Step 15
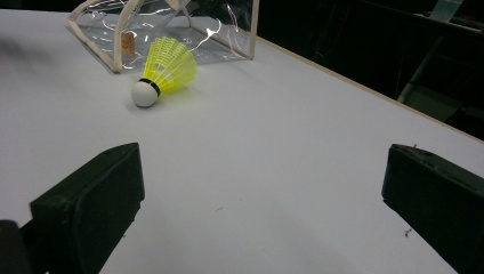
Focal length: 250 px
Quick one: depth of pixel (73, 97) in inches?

10.3

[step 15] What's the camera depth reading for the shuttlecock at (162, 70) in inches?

10.8

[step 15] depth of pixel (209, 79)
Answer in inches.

14.2

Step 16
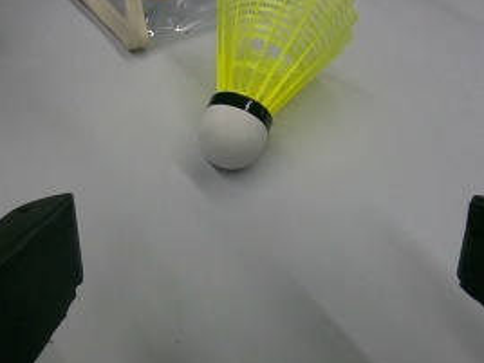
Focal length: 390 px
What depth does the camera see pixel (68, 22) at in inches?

8.7

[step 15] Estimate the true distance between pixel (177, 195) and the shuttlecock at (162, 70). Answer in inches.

6.0

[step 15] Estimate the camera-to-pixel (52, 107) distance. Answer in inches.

9.5

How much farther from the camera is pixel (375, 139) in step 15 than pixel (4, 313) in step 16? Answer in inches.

10.0

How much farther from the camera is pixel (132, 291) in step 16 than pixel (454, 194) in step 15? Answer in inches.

2.6

